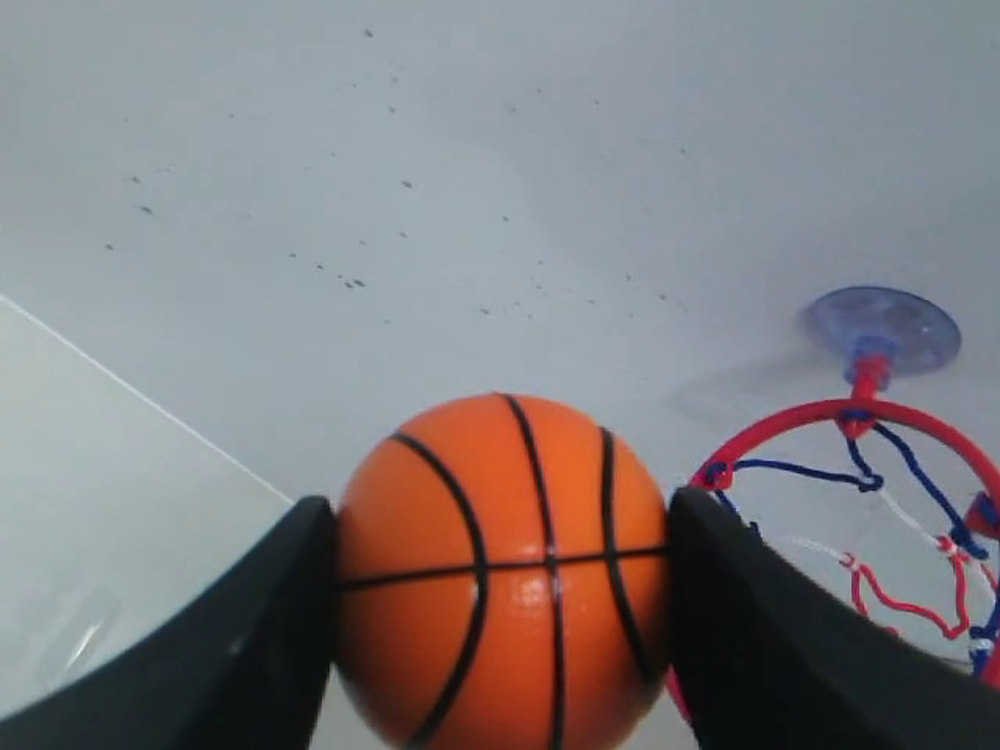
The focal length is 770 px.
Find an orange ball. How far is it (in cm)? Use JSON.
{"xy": [505, 569], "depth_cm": 9.5}
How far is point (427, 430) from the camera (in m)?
0.111
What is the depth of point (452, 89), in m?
0.224
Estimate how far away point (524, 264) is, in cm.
27.5
